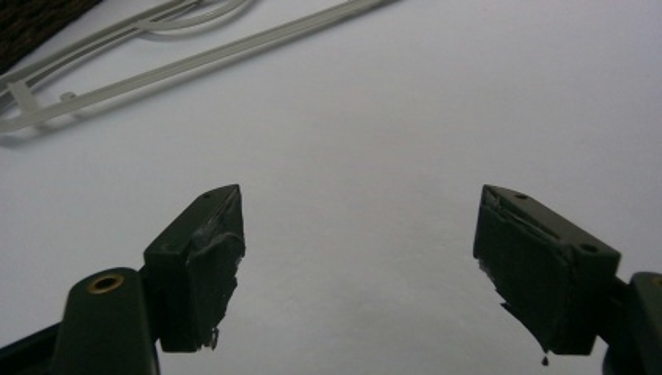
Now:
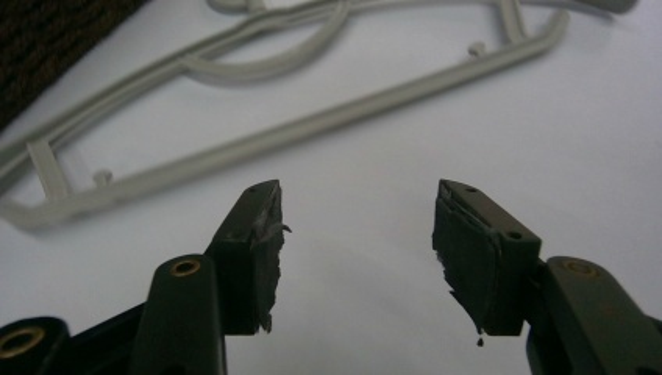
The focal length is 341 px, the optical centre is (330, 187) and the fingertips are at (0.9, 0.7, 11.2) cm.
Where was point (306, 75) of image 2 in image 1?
[232, 27]
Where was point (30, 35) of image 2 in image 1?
[13, 8]
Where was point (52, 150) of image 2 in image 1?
[29, 90]
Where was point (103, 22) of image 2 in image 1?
[73, 5]
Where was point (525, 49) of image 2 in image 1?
out of view
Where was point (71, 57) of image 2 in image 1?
[46, 31]
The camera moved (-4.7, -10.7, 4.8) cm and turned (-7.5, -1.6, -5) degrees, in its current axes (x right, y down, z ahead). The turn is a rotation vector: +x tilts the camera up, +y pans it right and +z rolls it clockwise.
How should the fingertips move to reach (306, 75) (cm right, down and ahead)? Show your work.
Same point in image 1: (232, 27)
Lens distortion: small
Corrected for the turn = (232, 27) rotated by (7.5, 1.6, 5) degrees = (252, -38)
Disparity in y = -38 - 75 = -113 px
Pixels from centre = -38 - 187 = -225 px
Depth = (focal length × move down - pixels from centre × move ahead) / disparity = (341 × (-10.7) - (-225) × 4.8) / (-113) = (-3648.7 - (-1080)) / (-113) = -2568.7 / (-113) = 22.7 cm
Right of the camera = (x - centre x) × depth / focal length = (306 - 330) × 22.7 / 341 = -1.6 cm
Down from the camera = (y - centre y) × depth / focal length = (75 - 187) × 22.7 / 341 = -7.5 cm
Offset = (right, down, depth) - fingertips = (-1.6, -7.5, 22.7) - (0.9, 0.7, 11.2) = (-2.5, -8.2, 11.5) cm
Between the fingers? no
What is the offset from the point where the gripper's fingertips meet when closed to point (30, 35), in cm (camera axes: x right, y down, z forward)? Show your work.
Same point in image 1: (13, 8)
Lens distortion: small
Corrected for the turn = (13, 8) rotated by (7.5, 1.6, 5) degrees = (23, -77)
Disparity in y = -77 - 35 = -112 px
Pixels from centre = -77 - 187 = -264 px
Depth = (focal length × move down - pixels from centre × move ahead) / disparity = (341 × (-10.7) - (-264) × 4.8) / (-112) = (-3648.7 - (-1267.2)) / (-112) = -2381.5 / (-112) = 21.3 cm
Right of the camera ≈ -18.9 cm
Down from the camera ≈ -9.5 cm
Offset = (right, down, depth) - fingertips = (-18.9, -9.5, 21.3) - (0.9, 0.7, 11.2) = (-19.8, -10.2, 10.1) cm
Between the fingers? no
